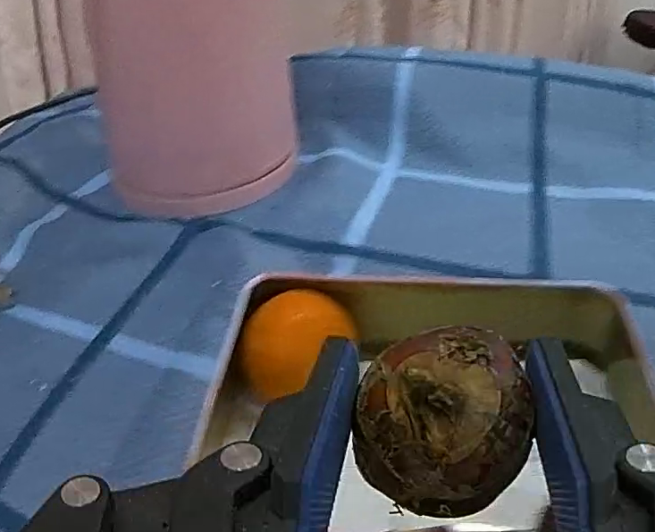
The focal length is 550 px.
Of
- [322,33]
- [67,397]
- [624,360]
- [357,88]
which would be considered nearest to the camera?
[624,360]

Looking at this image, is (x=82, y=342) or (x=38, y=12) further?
(x=38, y=12)

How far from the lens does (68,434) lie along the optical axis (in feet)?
0.679

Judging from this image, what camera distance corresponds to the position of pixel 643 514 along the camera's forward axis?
0.065 m

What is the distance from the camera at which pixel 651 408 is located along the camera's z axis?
158 mm

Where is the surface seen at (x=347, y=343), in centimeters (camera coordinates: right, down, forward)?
(0.4, 1.6, 11.6)

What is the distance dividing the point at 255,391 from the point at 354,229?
0.454 feet

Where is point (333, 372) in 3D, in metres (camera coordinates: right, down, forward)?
(0.001, 0.021, 0.107)

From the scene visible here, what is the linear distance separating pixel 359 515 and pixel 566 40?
2276mm

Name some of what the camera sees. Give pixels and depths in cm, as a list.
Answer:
- dark brown mottled round fruit (446, 423): 10.0 cm
- tablecloth (477, 168): 37.1 cm

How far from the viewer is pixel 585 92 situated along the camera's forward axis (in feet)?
1.212

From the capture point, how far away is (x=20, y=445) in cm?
20.0

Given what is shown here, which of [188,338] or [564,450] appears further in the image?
[188,338]

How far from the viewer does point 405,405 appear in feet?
0.342

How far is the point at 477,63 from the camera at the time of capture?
395 millimetres

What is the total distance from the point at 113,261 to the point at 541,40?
2006 millimetres

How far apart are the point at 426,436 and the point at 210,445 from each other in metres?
0.092

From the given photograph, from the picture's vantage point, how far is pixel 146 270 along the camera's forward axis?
0.297m
